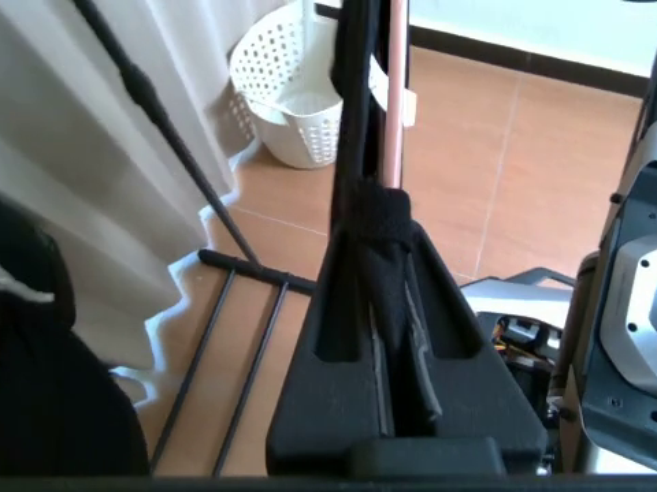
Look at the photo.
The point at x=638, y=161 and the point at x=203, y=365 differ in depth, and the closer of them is the point at x=638, y=161.
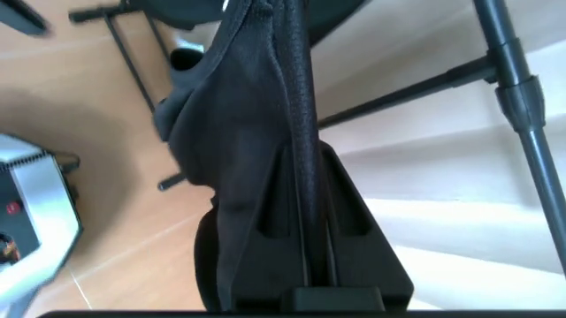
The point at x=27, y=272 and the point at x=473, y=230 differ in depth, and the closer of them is the point at x=473, y=230.
